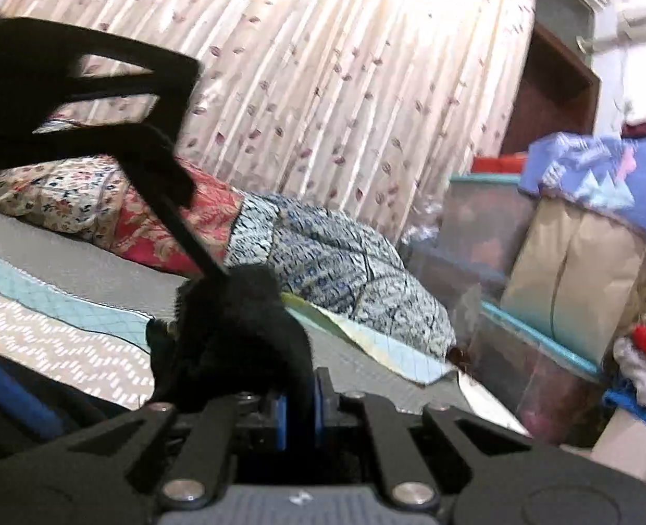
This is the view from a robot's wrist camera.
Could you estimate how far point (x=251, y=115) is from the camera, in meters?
approximately 1.14 meters
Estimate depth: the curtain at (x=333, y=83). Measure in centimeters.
approximately 116 centimeters
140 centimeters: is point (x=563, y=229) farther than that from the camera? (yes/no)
no
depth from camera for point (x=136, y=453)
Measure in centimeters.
approximately 6 centimeters
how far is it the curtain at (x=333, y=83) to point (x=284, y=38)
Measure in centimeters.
approximately 22 centimeters
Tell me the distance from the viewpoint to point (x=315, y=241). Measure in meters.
approximately 0.68 meters
